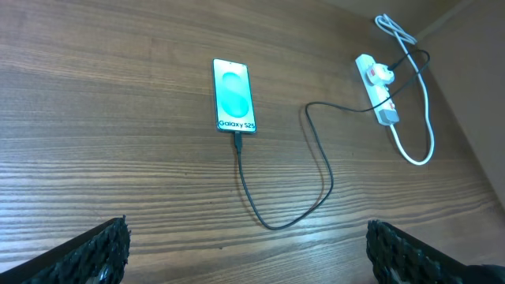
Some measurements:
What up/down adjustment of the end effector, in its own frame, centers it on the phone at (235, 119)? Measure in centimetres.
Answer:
Shift 8.2 centimetres down.
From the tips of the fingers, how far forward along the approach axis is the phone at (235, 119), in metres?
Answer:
0.331 metres more.
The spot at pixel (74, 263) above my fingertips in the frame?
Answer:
No.
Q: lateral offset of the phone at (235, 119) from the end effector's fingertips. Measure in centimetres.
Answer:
My estimate is 2.9 centimetres left.
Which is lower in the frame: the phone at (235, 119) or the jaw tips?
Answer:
The jaw tips are lower in the frame.
